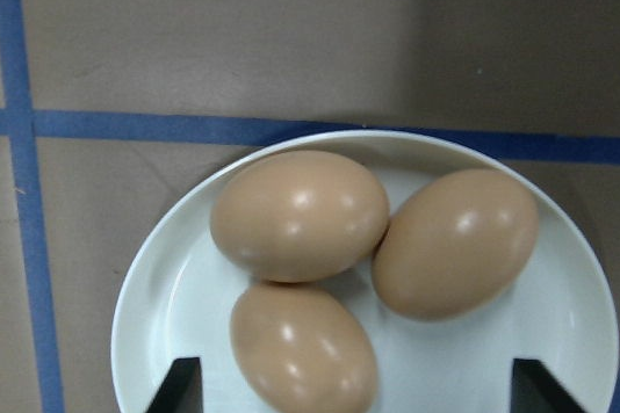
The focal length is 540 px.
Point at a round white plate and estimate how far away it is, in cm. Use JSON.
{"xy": [454, 386], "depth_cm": 21.1}
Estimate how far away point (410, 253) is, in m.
0.164
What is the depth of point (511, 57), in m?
0.179
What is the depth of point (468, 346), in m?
0.205
